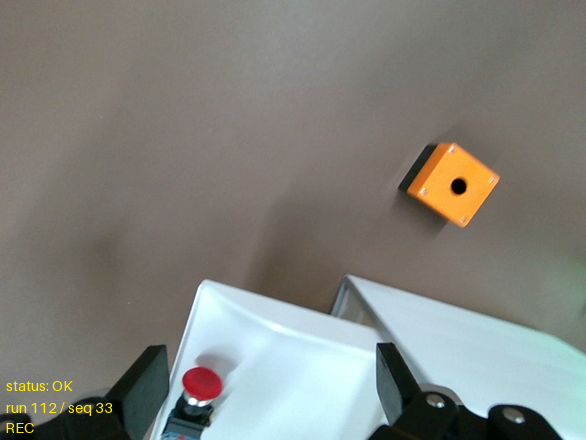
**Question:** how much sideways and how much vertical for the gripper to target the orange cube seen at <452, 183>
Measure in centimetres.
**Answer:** right: 20.6 centimeters / up: 7.4 centimeters

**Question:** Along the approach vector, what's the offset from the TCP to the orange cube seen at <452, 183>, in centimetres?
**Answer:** 27.5 centimeters

